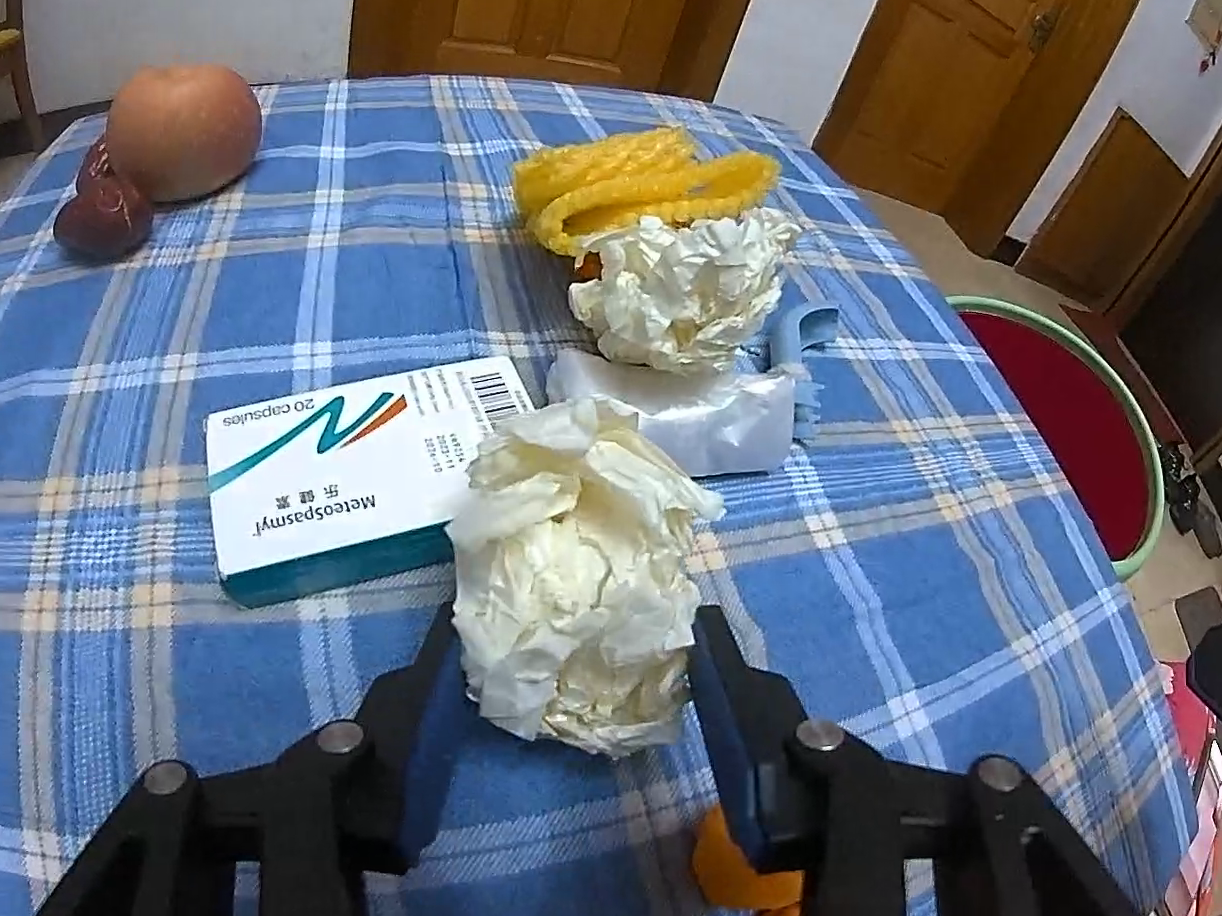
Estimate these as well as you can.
The estimate for the length of the white tissue at <571, 529> is 2.6 inches.
For the white tissue at <571, 529>, the width is 1.8 inches.
The white tissue at <571, 529> and the white box at <343, 484> differ in depth, and the closer of them is the white tissue.
